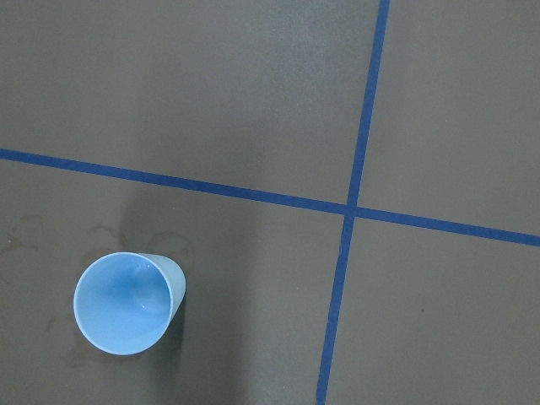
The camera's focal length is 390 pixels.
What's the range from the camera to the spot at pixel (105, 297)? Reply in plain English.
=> From the lens, the spot at pixel (105, 297) is about 33 cm away.
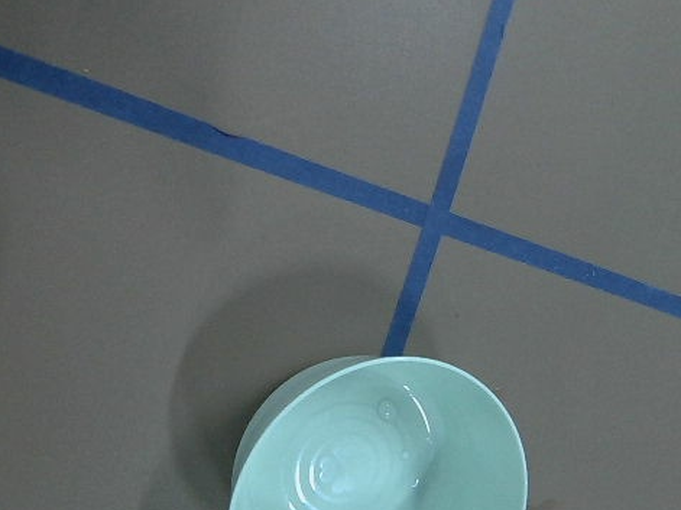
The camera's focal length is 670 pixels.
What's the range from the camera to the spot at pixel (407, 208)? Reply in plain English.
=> From the lens, the spot at pixel (407, 208) is about 28 cm away.
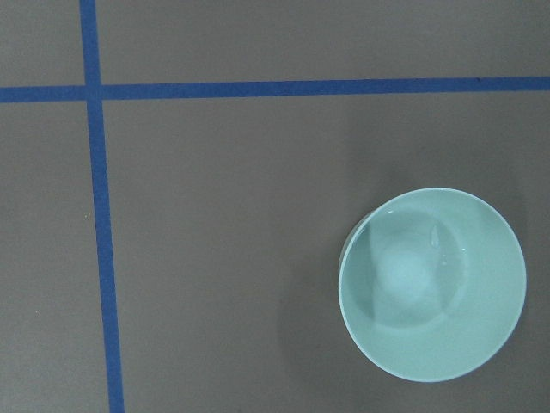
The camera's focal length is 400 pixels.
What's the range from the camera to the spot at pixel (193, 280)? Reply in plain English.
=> From the lens, the spot at pixel (193, 280) is about 28 cm away.
